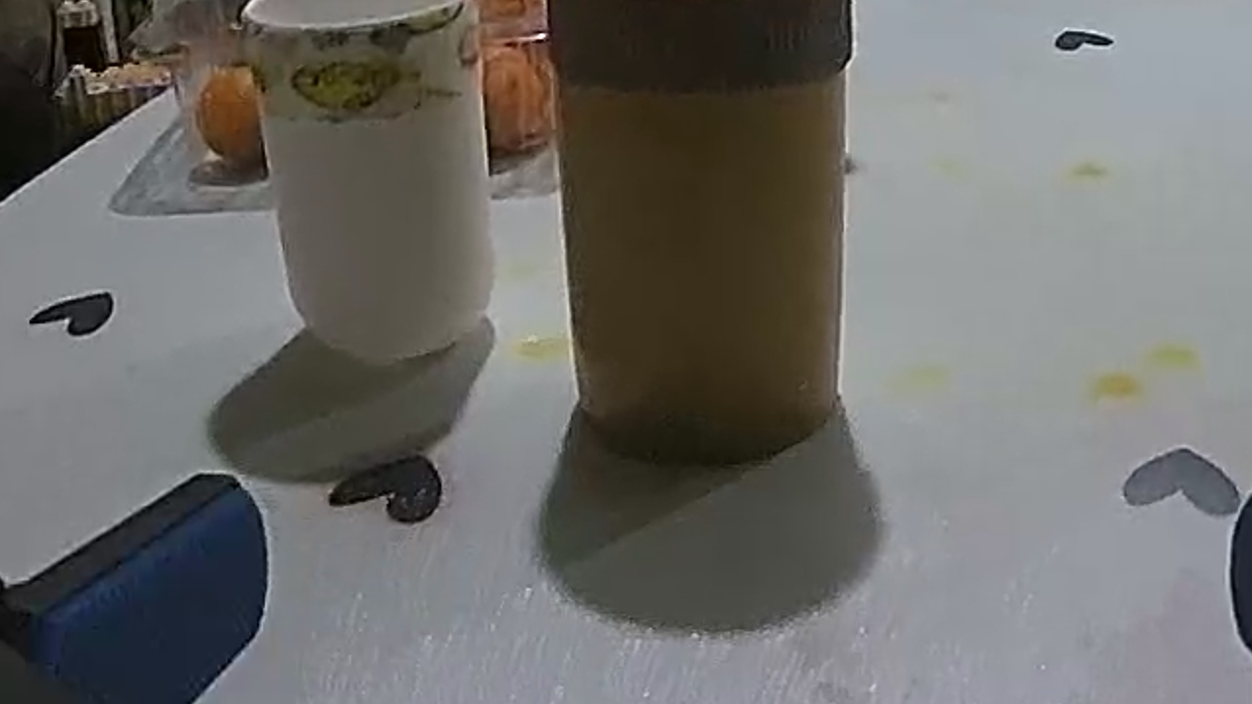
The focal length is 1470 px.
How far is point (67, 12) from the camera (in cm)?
112.8
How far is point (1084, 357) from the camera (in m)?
0.402
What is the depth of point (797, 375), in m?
0.362
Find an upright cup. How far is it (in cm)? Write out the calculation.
Position in the image: (697, 191)
Endpoints: (560, 192), (844, 192)
Size in the image = 844 - 560 = 284 px
True size: about 6.8 cm
Distance from the camera = focal length * true size / size in the image = 1470 * 6.8 / 284 = 35.2 cm
